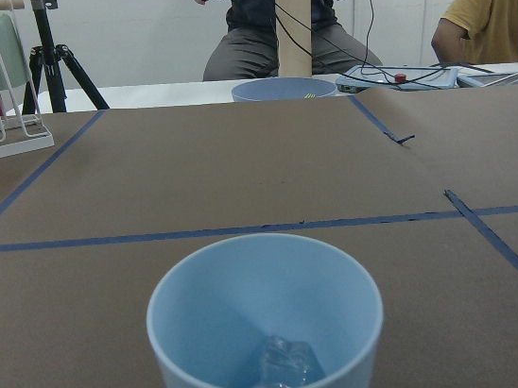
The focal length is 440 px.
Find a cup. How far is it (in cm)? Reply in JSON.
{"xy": [246, 289], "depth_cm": 18.3}
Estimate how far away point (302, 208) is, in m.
0.38
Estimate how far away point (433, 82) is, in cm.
110.9
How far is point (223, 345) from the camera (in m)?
0.18
